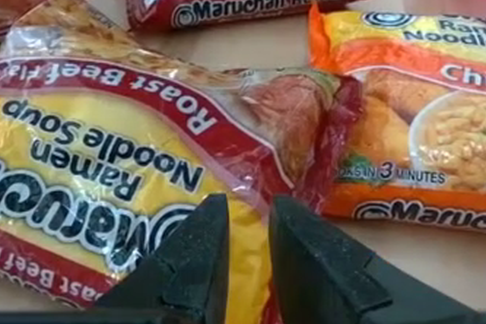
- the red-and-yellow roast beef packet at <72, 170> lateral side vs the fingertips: left
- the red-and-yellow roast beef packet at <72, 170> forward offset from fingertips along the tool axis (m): 0.032
